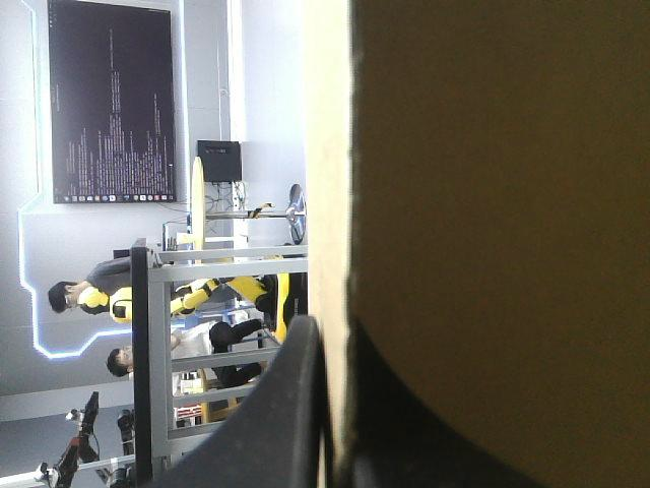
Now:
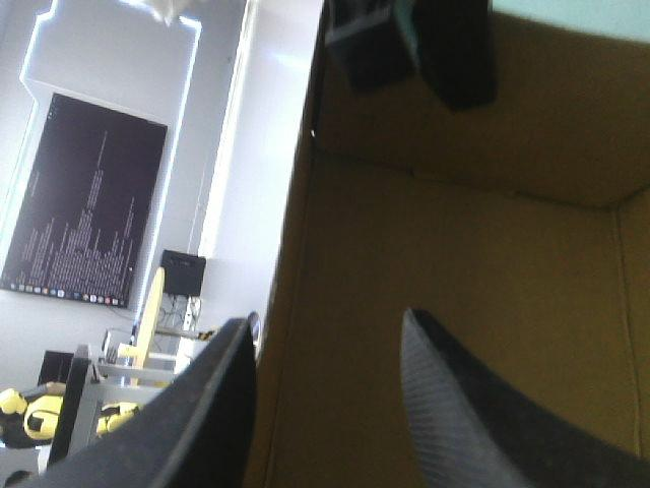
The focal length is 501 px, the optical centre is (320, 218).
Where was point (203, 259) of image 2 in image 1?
[237, 144]
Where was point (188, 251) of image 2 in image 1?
[221, 138]
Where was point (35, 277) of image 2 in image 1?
[84, 187]
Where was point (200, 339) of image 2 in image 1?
[250, 216]
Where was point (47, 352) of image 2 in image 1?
[115, 251]
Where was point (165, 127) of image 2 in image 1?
[167, 13]
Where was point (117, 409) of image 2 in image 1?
[188, 288]
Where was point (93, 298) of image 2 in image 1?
[143, 197]
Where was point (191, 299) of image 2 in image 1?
[234, 184]
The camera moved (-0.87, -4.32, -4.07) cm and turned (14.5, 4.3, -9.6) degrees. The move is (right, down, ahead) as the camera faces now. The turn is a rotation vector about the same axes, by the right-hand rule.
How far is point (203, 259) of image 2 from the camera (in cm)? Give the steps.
In image 1: (237, 144)
Lens distortion: small
With the camera's turn undone = (237, 144) rotated by (-14.5, -4.3, 9.6) degrees = (202, 255)
Disparity in y = 255 − 259 = -4 px, too small to triangulate
Estimated depth ≈ 551.9 cm
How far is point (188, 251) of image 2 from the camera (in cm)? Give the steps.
In image 1: (221, 138)
Lens distortion: small
With the camera's turn undone = (221, 138) rotated by (-14.5, -4.3, 9.6) degrees = (187, 246)
Disparity in y = 246 − 251 = -5 px, too small to triangulate
Estimated depth ≈ 551.6 cm
